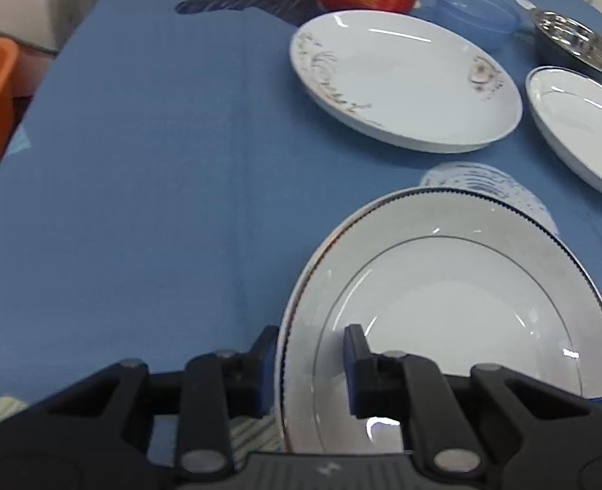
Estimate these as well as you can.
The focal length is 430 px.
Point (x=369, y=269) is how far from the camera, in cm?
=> about 17.4 centimeters
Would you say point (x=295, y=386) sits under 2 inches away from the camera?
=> no
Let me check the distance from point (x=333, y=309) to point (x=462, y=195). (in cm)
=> about 8.0 centimeters
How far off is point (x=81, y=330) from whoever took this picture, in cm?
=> about 18.9 centimeters
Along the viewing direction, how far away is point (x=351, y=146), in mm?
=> about 281 millimeters
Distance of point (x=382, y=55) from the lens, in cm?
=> about 34.2 centimeters
